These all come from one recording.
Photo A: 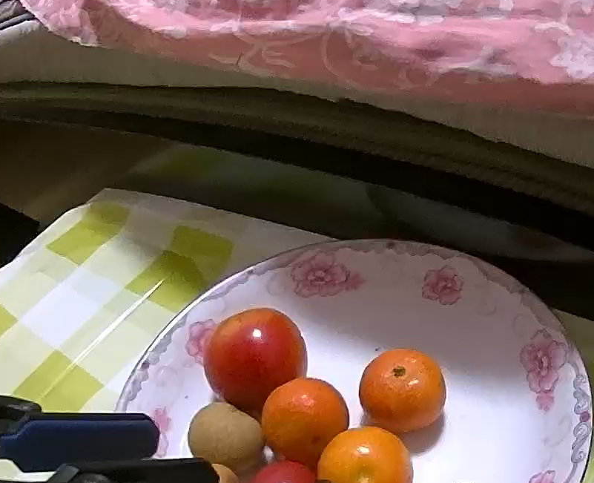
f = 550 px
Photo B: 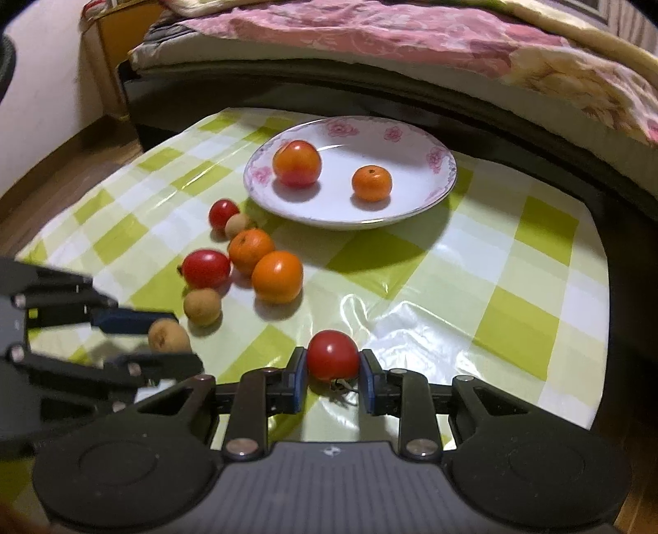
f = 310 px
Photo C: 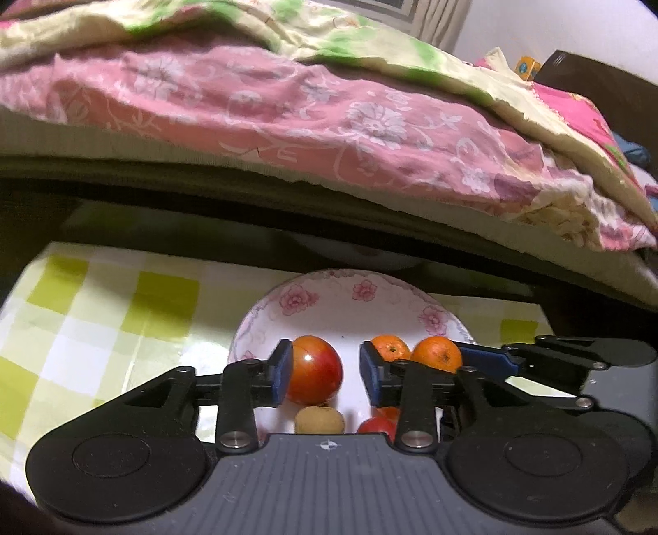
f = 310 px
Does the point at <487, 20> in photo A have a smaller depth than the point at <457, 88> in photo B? Yes.
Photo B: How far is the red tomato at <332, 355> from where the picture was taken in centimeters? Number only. 13.6
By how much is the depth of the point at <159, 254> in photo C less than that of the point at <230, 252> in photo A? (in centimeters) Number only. 8.9
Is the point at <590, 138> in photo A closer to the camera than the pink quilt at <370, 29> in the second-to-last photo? Yes.
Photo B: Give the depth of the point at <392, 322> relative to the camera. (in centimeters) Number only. 18.6
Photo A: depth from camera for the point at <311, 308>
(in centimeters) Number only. 26.2
